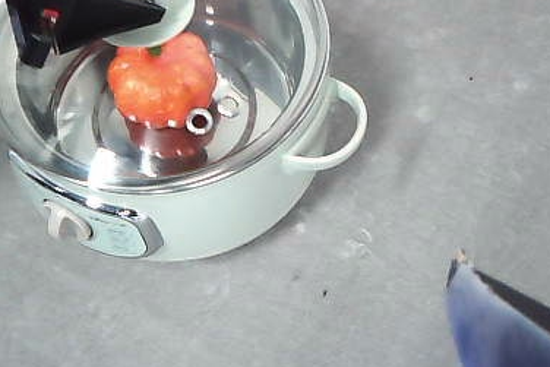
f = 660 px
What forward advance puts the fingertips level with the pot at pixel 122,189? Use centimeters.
25.2

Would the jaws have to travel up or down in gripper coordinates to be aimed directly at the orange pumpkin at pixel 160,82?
down

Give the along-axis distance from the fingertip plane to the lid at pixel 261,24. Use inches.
16.7

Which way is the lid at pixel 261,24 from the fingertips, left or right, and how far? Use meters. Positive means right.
0.035

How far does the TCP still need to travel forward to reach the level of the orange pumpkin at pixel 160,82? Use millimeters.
352

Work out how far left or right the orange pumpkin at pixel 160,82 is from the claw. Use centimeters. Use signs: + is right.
-4.2

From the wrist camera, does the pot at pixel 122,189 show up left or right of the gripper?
left

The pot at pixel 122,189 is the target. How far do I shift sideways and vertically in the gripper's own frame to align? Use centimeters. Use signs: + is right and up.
(-5.9, -9.6)

